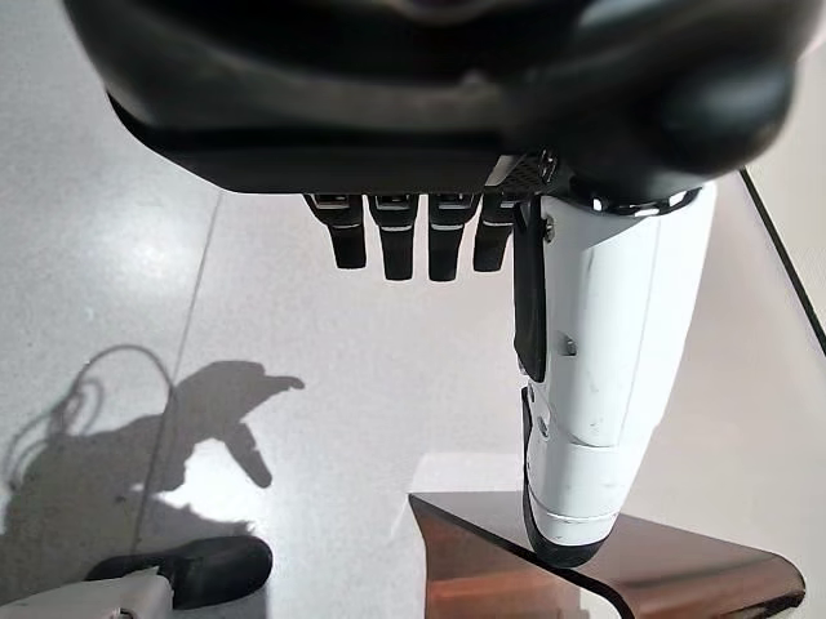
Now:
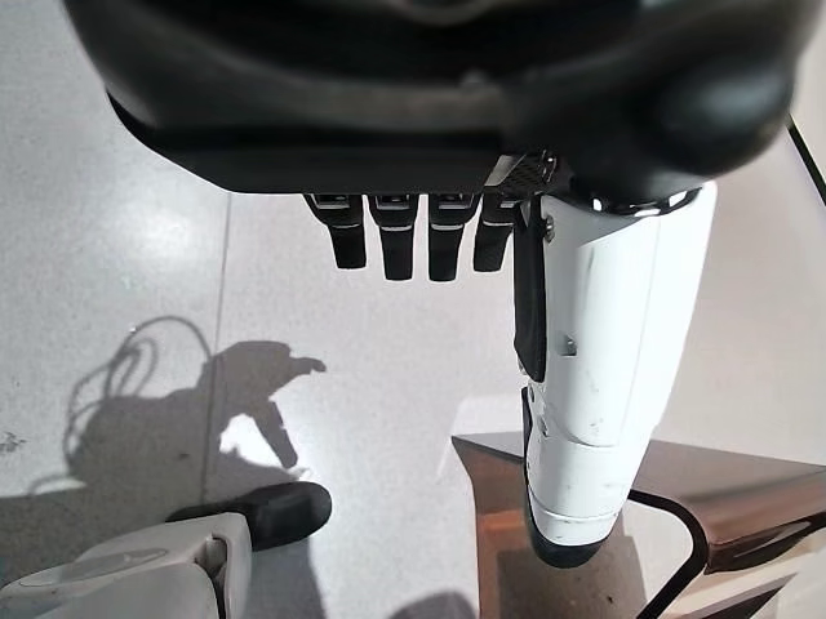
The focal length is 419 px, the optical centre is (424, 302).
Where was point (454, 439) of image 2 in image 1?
[411, 497]
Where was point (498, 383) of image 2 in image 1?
[461, 439]
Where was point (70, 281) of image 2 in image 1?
[31, 308]
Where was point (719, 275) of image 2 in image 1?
[691, 343]
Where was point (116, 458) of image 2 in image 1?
[49, 497]
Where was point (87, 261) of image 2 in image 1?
[52, 288]
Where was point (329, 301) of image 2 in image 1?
[296, 344]
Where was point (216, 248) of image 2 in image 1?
[187, 284]
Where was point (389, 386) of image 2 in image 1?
[348, 436]
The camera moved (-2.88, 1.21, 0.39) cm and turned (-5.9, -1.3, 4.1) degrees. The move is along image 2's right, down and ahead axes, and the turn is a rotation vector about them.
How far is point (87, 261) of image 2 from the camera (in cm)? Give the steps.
In image 1: (52, 288)
Lens distortion: small
Corrected for the turn = (52, 288) rotated by (5.9, 1.3, -4.1) degrees = (65, 271)
Disparity in x = 65 - 87 = -22 px
Pixels from centre = 65 - 424 = -359 px
Depth = (focal length * move right - pixels from centre * move ahead) / disparity = (419 * (-2.88) - (-359) * 0.39) / (-22) = (-1206.72 - (-140.01)) / (-22) = -1066.71 / (-22) = 48.5 cm
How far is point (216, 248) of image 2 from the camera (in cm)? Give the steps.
In image 1: (187, 284)
Lens distortion: small
Corrected for the turn = (187, 284) rotated by (5.9, 1.3, -4.1) degrees = (195, 258)
Disparity in x = 195 - 216 = -21 px
Pixels from centre = 195 - 424 = -229 px
Depth = (focal length * move right - pixels from centre * move ahead) / disparity = (419 * (-2.88) - (-229) * 0.39) / (-21) = (-1206.72 - (-89.31)) / (-21) = -1117.41 / (-21) = 53.2 cm
